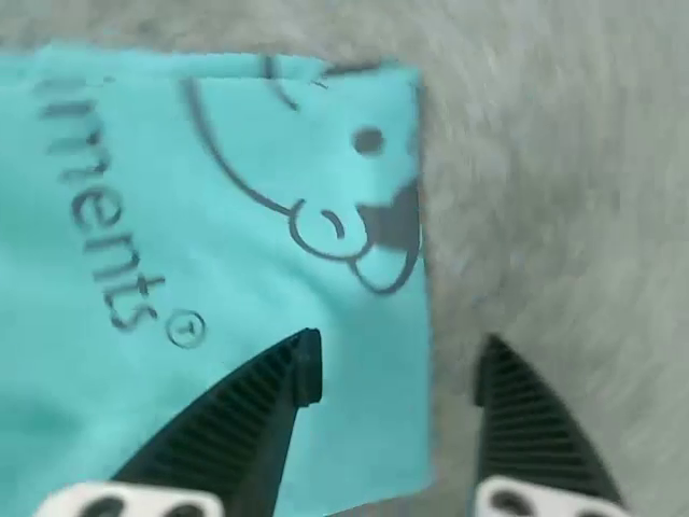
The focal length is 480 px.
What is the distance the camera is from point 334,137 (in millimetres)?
167

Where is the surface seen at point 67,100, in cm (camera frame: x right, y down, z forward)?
(-8.6, -4.7, 14.5)

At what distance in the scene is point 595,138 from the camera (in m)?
0.20

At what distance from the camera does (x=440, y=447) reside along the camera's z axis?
19.6 cm

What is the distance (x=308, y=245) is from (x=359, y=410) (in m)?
0.07

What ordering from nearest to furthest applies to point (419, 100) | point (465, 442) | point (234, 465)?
point (234, 465) → point (419, 100) → point (465, 442)

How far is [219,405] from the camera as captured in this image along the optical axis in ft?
0.32

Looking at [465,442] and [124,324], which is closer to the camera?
[124,324]

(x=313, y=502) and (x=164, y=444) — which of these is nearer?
(x=164, y=444)

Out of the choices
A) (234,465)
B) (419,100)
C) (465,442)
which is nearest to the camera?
(234,465)

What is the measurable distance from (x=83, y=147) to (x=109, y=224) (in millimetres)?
24

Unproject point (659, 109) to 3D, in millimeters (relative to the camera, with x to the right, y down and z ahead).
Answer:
(128, -63, 205)

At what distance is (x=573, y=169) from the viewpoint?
197mm

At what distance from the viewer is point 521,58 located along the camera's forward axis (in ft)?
0.61

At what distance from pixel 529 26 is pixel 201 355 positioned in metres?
0.17

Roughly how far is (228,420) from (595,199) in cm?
17.3

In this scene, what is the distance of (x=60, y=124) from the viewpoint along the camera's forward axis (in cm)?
14.5

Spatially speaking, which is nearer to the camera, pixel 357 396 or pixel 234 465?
pixel 234 465

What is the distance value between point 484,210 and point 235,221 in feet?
0.31

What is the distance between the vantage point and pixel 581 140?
0.644 ft

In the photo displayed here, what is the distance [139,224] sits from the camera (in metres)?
0.15

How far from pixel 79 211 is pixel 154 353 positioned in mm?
49

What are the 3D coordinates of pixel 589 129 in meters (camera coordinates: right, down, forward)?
(0.094, -0.052, 0.197)
